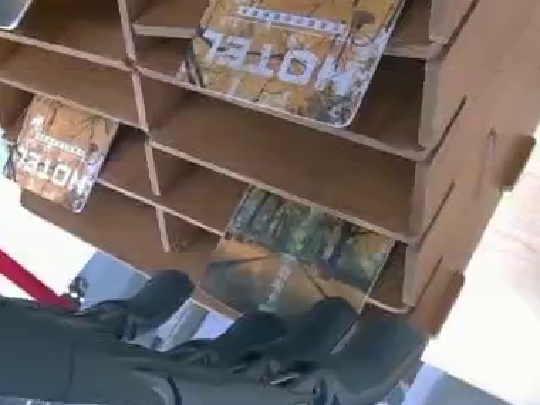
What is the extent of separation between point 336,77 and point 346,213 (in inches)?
1.66

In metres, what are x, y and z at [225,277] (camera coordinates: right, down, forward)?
(-0.014, 0.024, 0.198)

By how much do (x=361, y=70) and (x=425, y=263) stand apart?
0.202ft

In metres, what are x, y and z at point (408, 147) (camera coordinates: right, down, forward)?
(0.032, -0.013, 0.145)

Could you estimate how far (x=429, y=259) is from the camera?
0.171 meters

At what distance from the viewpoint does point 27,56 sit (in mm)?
245

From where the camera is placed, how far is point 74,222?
0.251 m

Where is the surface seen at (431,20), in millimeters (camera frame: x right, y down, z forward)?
(33, -37, 126)

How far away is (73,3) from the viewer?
217mm

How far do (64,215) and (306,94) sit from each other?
0.151m

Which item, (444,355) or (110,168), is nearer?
(110,168)

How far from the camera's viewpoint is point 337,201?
0.168m

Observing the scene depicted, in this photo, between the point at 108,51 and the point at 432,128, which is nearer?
the point at 432,128

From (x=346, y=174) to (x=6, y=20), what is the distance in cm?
11.5

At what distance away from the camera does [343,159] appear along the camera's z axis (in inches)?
6.96

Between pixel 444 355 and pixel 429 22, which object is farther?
pixel 444 355

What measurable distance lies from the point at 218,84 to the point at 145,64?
0.044m

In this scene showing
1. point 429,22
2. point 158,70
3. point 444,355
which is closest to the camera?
point 429,22

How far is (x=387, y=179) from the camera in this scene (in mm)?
169

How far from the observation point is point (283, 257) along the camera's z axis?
189 millimetres

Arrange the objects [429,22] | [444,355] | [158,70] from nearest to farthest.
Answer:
[429,22], [158,70], [444,355]

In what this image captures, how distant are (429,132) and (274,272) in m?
0.071

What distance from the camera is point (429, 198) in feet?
0.503
